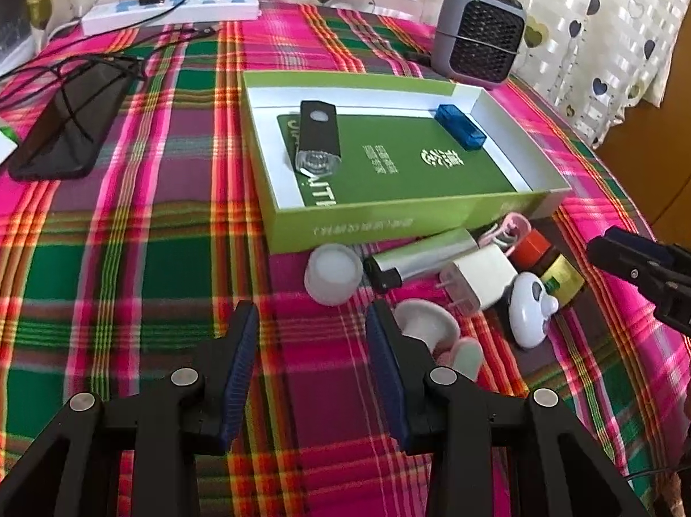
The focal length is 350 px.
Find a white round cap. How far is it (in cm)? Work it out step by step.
Location: (333, 274)
Edge pixels: (325, 305), (342, 244)
Size in the image = sqrt((342 - 325)^2 + (305 - 244)^2) = 63 px
Actual size: about 3.2 cm
Depth = focal length * actual size / size in the image = 350 * 3.2 / 63 = 17.8 cm
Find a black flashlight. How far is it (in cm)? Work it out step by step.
Location: (319, 138)
Edge pixels: (299, 137), (339, 142)
Size in the image = sqrt((339 - 299)^2 + (142 - 137)^2) = 40 px
Actual size: about 2.6 cm
Depth = focal length * actual size / size in the image = 350 * 2.6 / 40 = 22.8 cm
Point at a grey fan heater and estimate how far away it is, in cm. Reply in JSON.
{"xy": [478, 33], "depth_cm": 33.0}
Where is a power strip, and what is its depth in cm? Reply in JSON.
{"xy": [171, 5], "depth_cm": 38.3}
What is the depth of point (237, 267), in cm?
17.8
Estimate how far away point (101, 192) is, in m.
0.195
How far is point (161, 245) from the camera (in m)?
0.179
